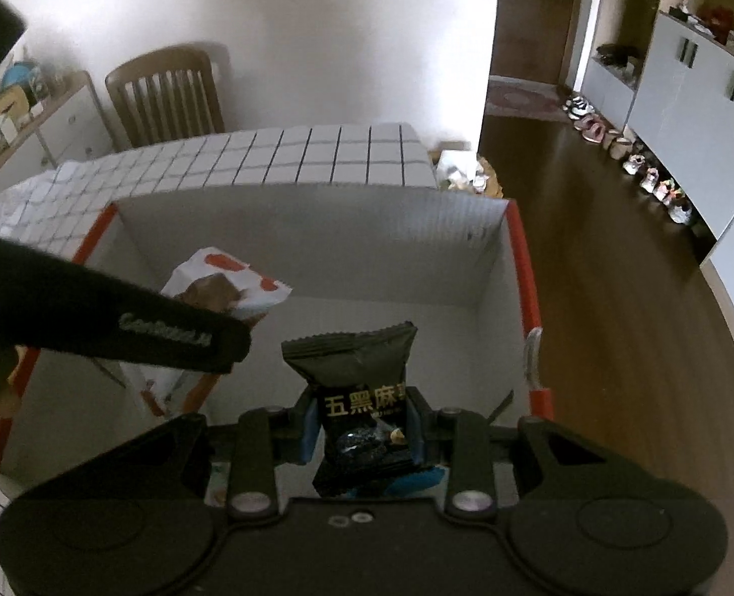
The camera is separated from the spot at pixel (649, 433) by eighty-seven centimetres.
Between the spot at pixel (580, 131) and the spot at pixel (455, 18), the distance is one hundred fifty-six centimetres.
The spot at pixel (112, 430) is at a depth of twenty-three centimetres.
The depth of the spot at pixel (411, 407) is twelve centimetres.
